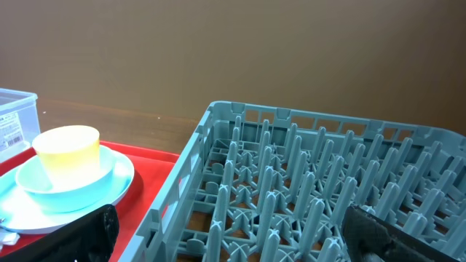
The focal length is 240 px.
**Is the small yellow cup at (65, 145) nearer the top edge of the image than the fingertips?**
yes

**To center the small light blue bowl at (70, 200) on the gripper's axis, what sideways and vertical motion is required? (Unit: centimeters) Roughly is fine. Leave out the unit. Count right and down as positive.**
-20, 13

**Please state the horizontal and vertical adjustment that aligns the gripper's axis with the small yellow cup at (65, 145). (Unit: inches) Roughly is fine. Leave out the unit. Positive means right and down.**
-9, 3

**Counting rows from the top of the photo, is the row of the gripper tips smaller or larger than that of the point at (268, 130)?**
larger

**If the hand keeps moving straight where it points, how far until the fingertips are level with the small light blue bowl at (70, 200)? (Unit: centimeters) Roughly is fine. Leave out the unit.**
16

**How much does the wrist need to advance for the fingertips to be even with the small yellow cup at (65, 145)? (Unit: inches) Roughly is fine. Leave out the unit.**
8

